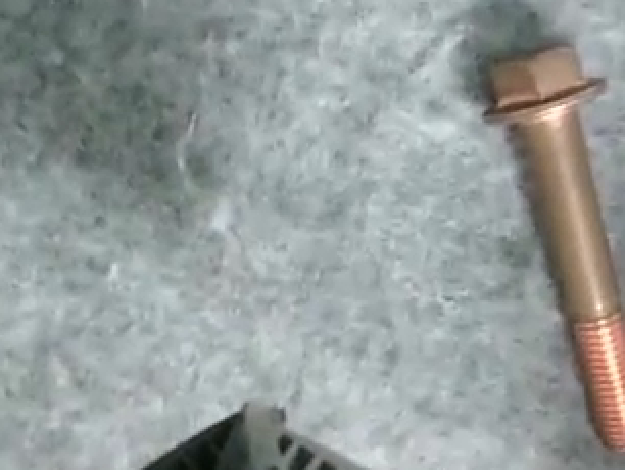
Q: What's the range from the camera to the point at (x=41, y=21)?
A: 16.2 cm.
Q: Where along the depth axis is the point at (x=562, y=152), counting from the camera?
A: 15.6 cm.
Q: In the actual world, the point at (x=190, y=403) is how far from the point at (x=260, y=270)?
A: 2.8 cm.
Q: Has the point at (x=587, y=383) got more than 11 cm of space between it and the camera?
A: Yes.
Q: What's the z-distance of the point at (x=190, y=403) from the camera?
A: 16.7 cm.
